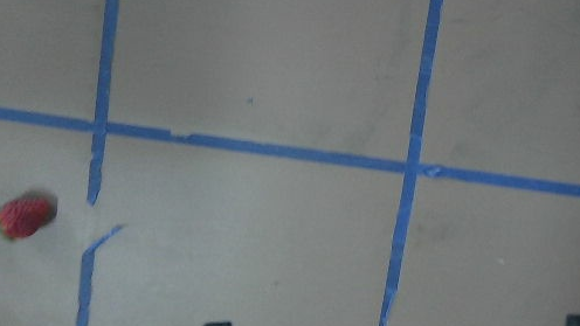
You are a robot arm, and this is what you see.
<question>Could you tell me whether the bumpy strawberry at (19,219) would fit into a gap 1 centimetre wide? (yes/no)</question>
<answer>no</answer>
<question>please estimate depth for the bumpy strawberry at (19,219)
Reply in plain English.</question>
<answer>It's 40.1 centimetres away.</answer>
